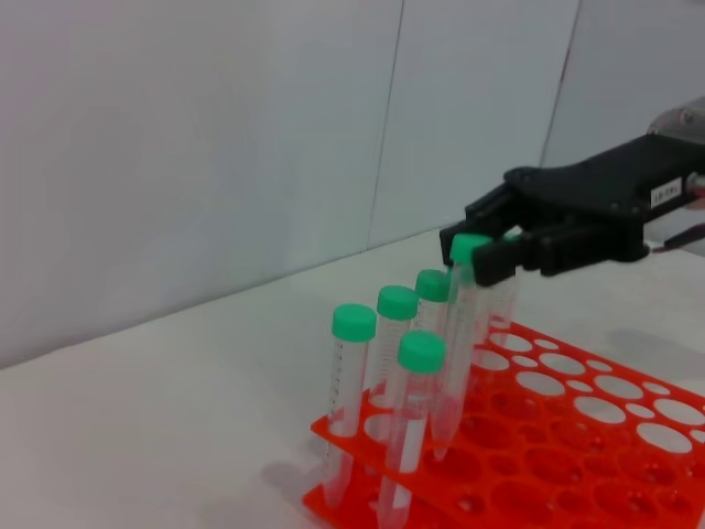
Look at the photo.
- the surface at (350, 331) range from camera: 311 mm
- farther from camera (the tube at (454, 364) vs the surface at (644, 347)): the surface at (644, 347)
- the surface at (43, 336) depth estimate: 469 mm
- true distance the tube at (454, 364) to the surface at (350, 331): 58 mm
- the surface at (246, 129) z distance from camera: 534 mm
